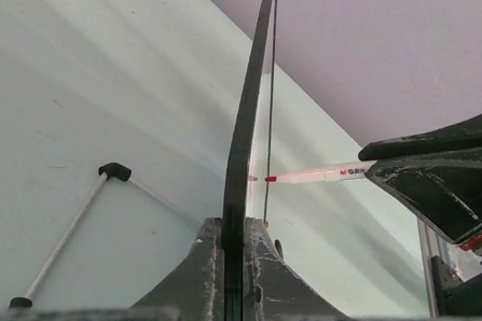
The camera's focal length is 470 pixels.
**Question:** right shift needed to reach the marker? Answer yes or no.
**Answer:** yes

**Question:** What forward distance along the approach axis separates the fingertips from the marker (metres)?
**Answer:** About 0.10 m.

